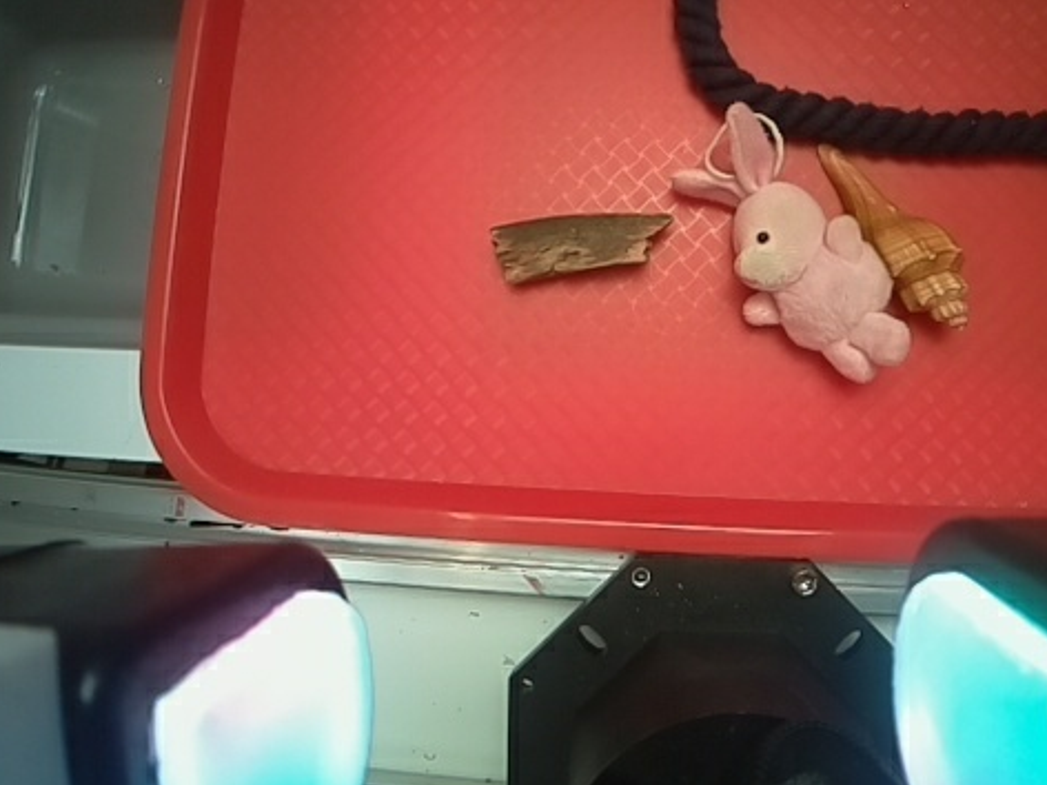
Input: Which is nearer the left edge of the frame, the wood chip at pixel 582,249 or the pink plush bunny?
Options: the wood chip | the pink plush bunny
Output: the wood chip
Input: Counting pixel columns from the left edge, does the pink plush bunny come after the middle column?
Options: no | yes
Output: yes
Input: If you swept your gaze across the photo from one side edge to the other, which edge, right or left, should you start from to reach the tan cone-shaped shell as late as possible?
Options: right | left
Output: left
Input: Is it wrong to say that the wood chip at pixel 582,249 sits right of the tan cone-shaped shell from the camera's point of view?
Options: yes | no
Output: yes
